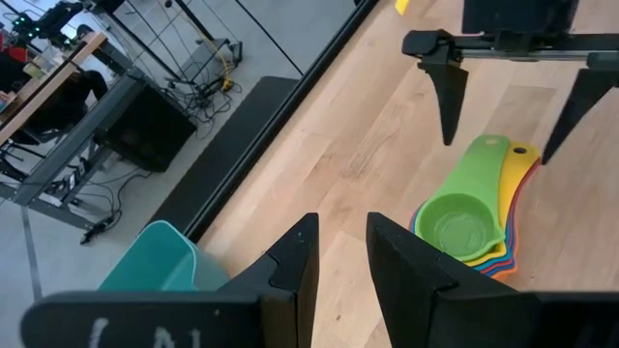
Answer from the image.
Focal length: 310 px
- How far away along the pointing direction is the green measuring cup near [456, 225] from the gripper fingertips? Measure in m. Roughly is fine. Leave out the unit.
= 0.14
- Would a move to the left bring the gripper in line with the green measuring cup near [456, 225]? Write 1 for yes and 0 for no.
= 0
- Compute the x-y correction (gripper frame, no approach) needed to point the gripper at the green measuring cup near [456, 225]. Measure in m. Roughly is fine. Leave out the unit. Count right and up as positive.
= (0.11, -0.08)
